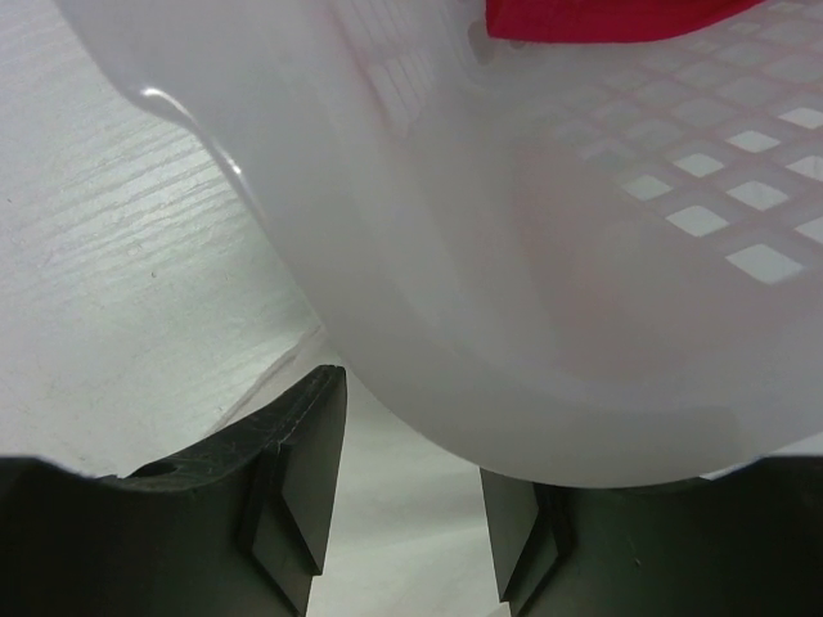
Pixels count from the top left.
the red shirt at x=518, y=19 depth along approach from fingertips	5.4 cm
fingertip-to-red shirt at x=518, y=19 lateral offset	3.0 cm right
